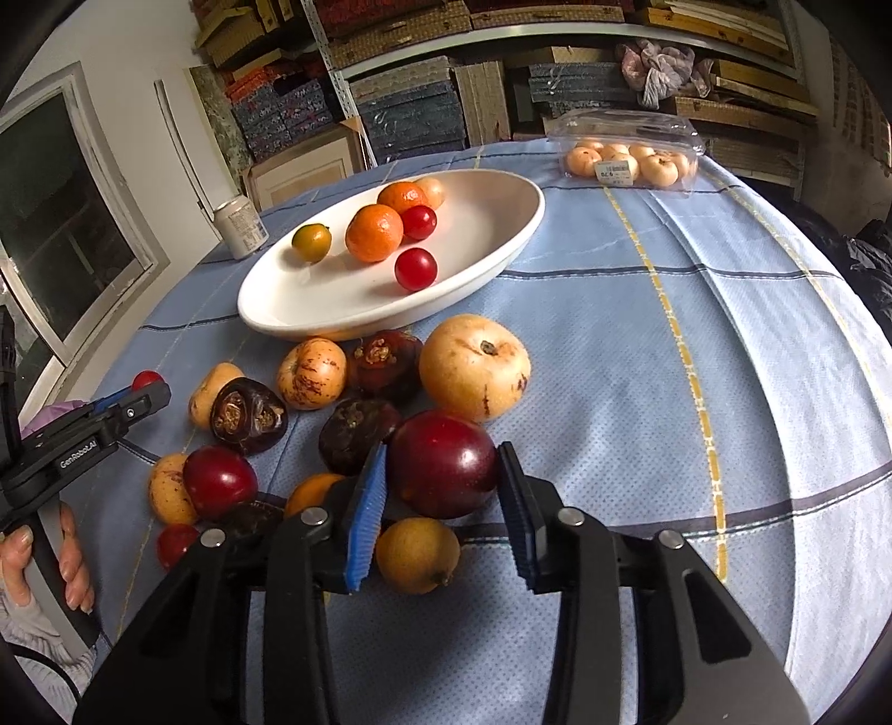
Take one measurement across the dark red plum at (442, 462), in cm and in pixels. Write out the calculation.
True size ≈ 3.9 cm
Endpoints: (442, 411), (442, 520)
Size in pixels = 520 − 411 = 109 px
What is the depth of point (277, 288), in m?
0.271
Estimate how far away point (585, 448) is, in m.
0.130
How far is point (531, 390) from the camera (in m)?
0.158
